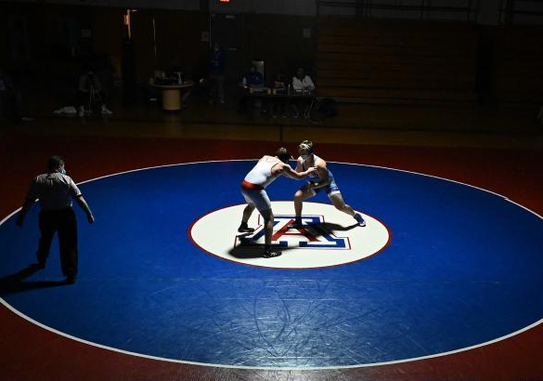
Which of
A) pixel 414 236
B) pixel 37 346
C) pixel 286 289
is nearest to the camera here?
pixel 37 346

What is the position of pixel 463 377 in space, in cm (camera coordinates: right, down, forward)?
(195, 190, 647)

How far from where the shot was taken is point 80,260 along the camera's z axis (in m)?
9.19

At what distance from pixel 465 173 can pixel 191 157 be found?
20.1 ft

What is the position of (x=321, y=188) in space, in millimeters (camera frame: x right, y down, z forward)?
(800, -35, 10257)

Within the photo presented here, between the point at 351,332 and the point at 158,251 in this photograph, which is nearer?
the point at 351,332

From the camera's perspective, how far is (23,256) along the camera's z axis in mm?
9304

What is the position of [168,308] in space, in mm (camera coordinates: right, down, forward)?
(-1240, 1428, 7793)

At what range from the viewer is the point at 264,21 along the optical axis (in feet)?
78.1

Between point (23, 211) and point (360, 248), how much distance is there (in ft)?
15.6

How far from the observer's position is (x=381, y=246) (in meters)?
9.79

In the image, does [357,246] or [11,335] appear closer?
[11,335]

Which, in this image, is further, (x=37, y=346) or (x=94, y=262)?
(x=94, y=262)

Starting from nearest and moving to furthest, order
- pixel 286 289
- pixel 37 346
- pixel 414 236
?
pixel 37 346
pixel 286 289
pixel 414 236

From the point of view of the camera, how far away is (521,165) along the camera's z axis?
48.7 feet

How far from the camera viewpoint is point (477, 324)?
7.56 metres

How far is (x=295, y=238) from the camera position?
10.1m

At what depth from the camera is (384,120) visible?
784 inches

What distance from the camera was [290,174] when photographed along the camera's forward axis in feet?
31.1

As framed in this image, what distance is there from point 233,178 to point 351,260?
14.7 feet

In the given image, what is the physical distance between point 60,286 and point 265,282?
2639 mm

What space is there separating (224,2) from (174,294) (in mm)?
17381

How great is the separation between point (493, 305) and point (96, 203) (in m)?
6.96
